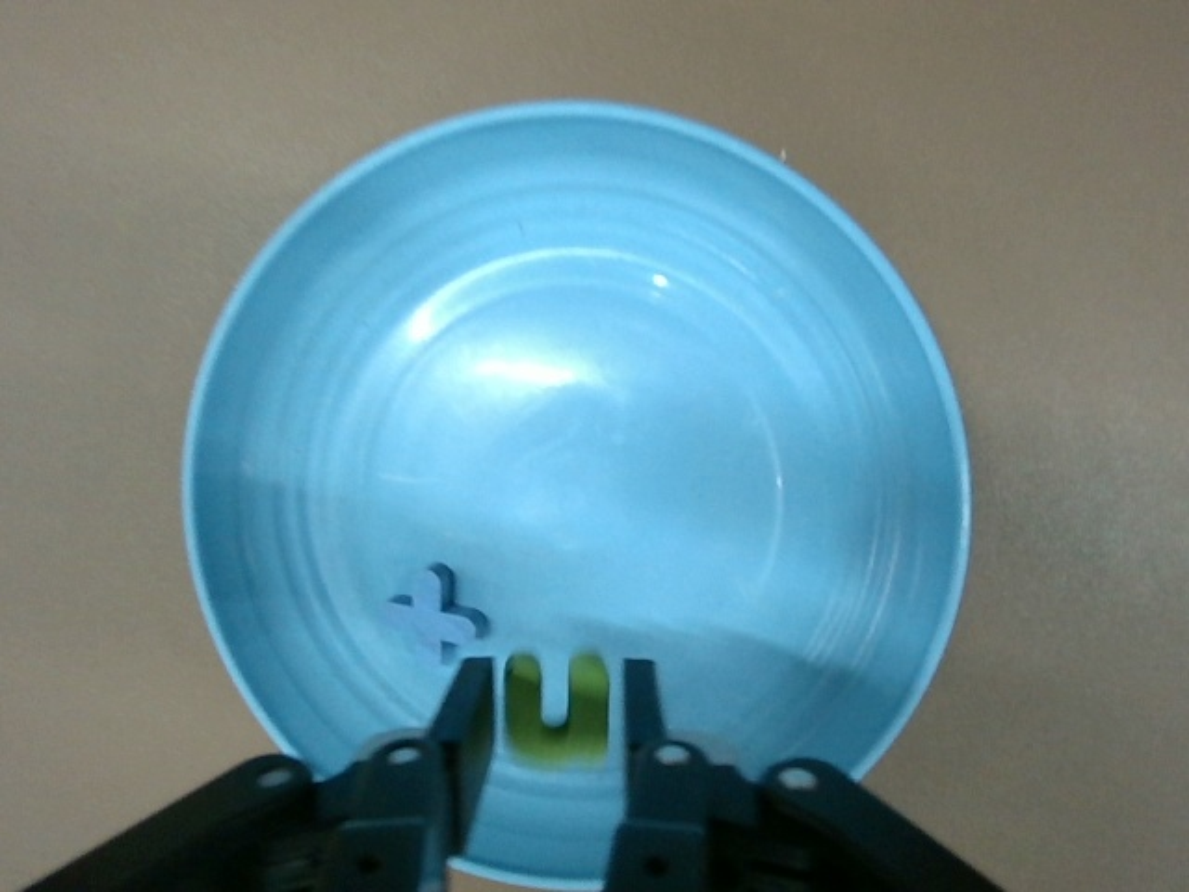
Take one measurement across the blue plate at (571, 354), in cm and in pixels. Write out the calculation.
Actual size ≈ 19.8 cm
Edges: (212, 630), (929, 333)
Size in pixels = √((929 − 212)² + (630 − 333)²) = 776 px
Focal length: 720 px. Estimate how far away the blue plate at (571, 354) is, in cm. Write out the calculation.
Distance = focal length × actual size ÷ size in pixels = 720 × 19.8 ÷ 776 = 18.4 cm
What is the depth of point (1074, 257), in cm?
18.6
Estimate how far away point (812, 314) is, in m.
0.181
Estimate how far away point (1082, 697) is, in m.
0.197
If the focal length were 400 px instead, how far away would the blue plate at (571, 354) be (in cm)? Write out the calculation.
Distance = focal length × actual size ÷ size in pixels = 400 × 19.8 ÷ 776 = 10.2 cm
